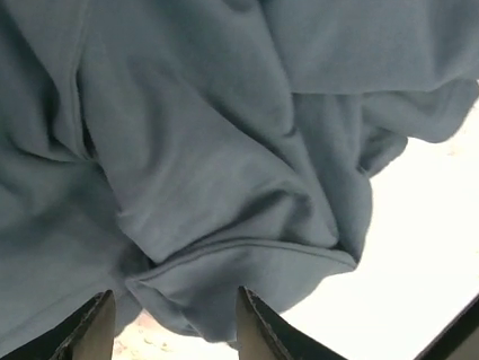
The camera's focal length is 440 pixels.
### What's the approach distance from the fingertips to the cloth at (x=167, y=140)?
approximately 2.7 inches

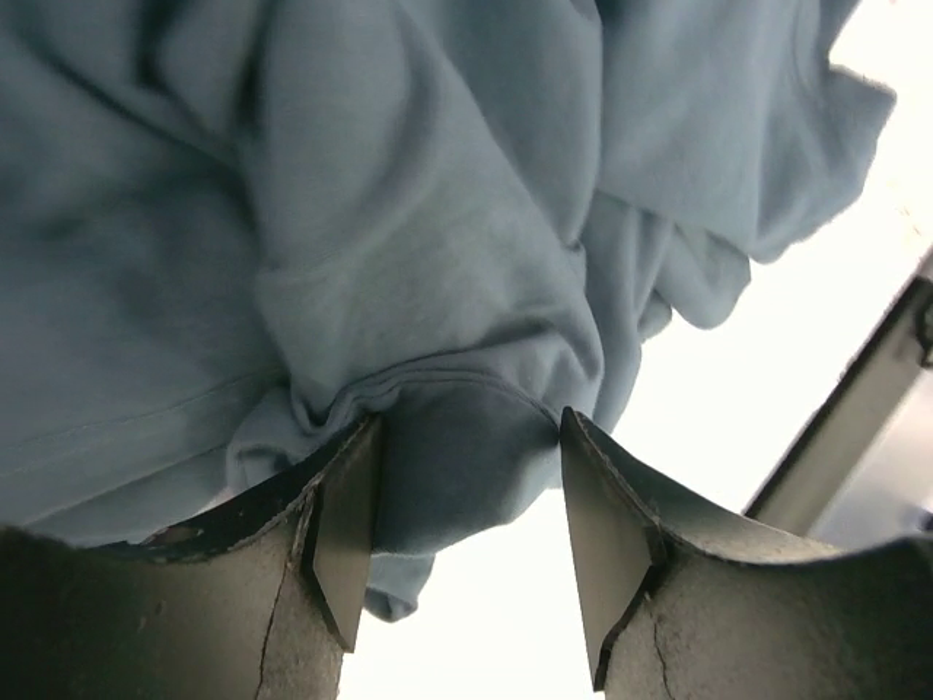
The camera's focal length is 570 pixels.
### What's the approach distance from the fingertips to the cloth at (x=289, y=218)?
approximately 0.3 inches

